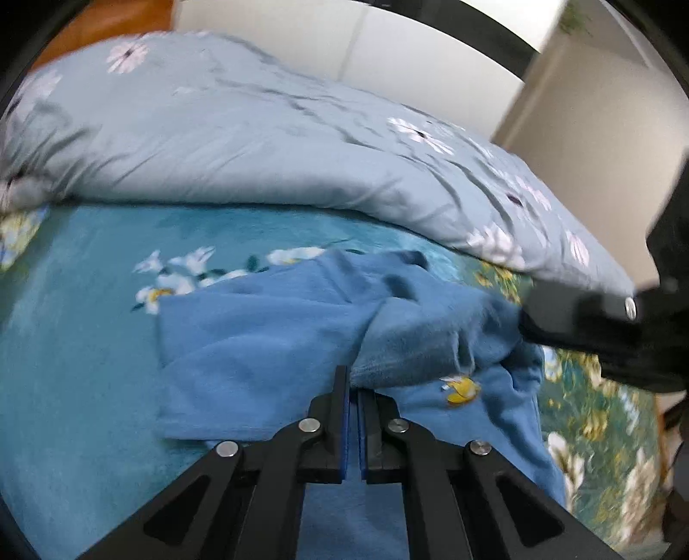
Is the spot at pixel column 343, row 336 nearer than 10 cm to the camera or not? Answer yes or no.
No
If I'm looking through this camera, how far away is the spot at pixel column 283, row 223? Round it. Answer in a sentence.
I'd estimate 29 cm.
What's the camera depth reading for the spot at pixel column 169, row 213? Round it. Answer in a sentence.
I'd estimate 25 cm.
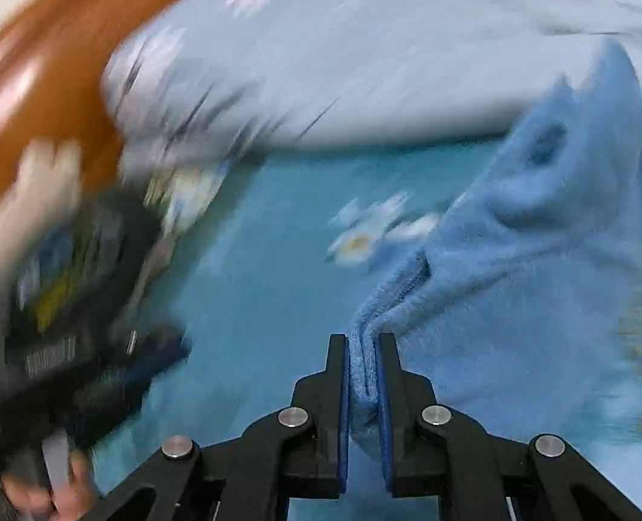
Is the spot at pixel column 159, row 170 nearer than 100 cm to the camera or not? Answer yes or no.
Yes
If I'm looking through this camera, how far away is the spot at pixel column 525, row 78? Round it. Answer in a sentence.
I'd estimate 30 cm.
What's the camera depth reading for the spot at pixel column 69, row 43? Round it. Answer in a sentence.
I'd estimate 67 cm.
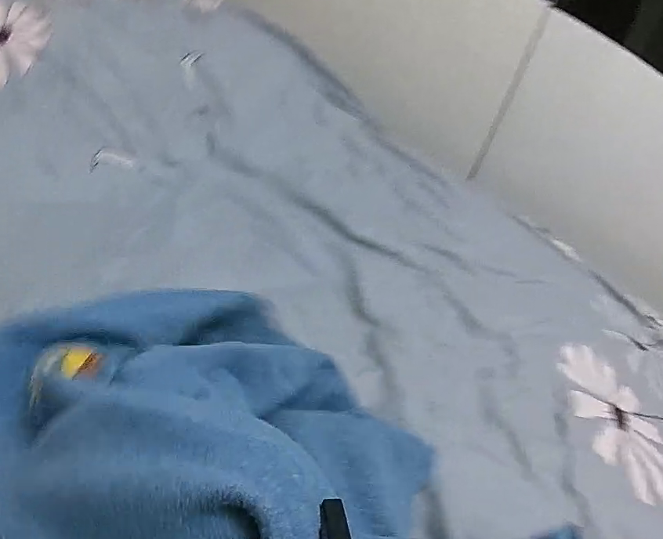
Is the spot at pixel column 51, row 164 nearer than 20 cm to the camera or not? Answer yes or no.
No
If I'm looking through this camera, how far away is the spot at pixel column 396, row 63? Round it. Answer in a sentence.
I'd estimate 116 cm.
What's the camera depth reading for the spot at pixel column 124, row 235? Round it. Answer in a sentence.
I'd estimate 46 cm.
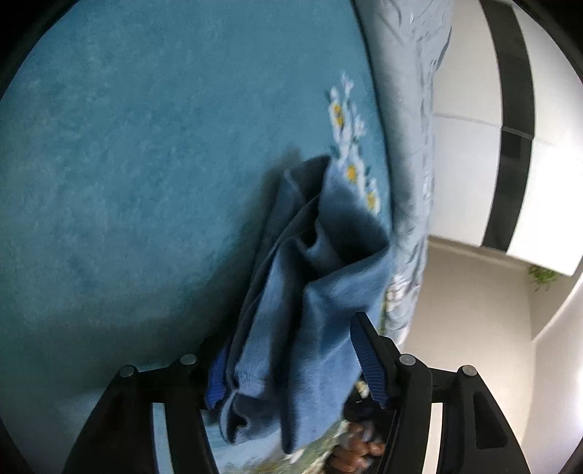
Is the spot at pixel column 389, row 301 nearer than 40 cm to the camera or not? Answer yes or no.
No
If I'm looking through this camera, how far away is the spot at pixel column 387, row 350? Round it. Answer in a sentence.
I'd estimate 8 cm.
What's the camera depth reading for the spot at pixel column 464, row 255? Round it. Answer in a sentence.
I'd estimate 199 cm.
